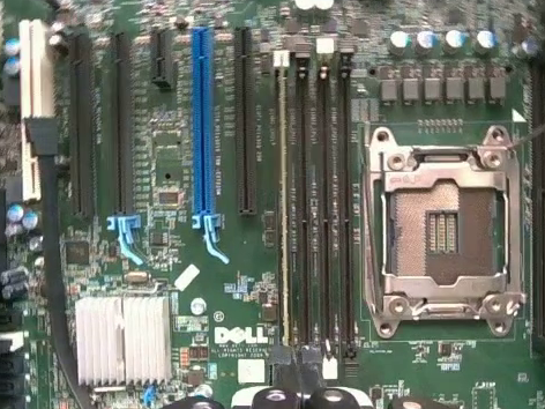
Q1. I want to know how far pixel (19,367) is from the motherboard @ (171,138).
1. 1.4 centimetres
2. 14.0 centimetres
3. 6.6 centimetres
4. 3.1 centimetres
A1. 2. 14.0 centimetres

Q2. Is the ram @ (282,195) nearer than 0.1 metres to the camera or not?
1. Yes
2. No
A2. 2. No

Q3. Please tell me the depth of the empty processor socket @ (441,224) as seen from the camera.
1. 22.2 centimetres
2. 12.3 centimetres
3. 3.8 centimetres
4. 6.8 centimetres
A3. 1. 22.2 centimetres

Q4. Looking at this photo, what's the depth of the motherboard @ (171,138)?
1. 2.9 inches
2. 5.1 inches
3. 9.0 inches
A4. 3. 9.0 inches

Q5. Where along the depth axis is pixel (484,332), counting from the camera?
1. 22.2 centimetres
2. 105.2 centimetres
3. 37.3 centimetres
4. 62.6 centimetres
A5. 1. 22.2 centimetres

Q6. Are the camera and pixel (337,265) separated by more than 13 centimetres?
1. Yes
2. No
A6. 1. Yes

